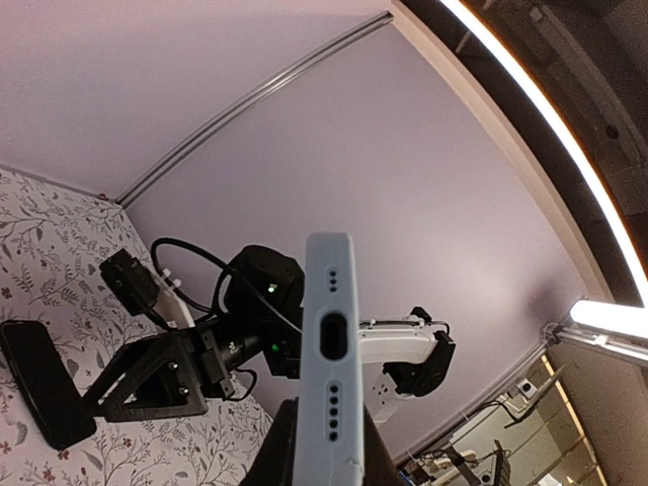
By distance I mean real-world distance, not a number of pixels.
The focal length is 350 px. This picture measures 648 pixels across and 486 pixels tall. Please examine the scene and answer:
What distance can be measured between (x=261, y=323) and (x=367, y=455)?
266 millimetres

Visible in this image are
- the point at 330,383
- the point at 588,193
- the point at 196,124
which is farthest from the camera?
the point at 588,193

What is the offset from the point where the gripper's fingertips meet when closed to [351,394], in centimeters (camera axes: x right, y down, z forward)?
(0.6, -2.2, -3.2)

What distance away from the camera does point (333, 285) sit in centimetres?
7.8

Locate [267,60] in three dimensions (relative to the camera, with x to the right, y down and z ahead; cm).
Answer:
(-13.0, -43.6, 76.3)

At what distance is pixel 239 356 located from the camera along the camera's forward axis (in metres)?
0.307

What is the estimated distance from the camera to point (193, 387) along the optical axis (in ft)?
0.761

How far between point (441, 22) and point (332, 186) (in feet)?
7.607

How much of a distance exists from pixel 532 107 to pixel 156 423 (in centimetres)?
290.7

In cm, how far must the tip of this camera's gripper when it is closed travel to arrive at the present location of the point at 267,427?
73.3

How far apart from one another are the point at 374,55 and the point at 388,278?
62.4cm

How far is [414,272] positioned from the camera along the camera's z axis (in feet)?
2.768

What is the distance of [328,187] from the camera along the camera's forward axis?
85.8 centimetres

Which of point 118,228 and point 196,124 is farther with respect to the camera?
point 196,124

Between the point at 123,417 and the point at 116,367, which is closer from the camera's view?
the point at 123,417

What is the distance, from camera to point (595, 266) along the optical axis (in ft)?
7.199

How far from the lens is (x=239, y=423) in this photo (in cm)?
61.5

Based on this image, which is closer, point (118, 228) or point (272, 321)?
point (272, 321)

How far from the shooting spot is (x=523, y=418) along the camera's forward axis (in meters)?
0.662

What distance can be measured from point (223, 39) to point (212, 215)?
0.429 m

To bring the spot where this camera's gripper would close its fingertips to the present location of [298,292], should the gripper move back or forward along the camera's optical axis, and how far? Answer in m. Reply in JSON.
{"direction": "forward", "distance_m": 0.224}

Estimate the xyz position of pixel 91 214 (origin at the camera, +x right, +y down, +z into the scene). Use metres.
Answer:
(-0.485, -0.051, 0.620)

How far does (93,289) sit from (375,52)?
0.908m

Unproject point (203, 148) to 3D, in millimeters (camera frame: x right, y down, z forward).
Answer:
(-313, -239, 861)

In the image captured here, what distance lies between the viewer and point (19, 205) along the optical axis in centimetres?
39.8

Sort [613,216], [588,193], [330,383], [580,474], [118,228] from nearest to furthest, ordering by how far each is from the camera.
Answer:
[330,383] < [118,228] < [613,216] < [588,193] < [580,474]

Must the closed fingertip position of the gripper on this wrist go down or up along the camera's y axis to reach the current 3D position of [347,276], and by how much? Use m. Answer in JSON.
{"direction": "up", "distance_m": 0.043}
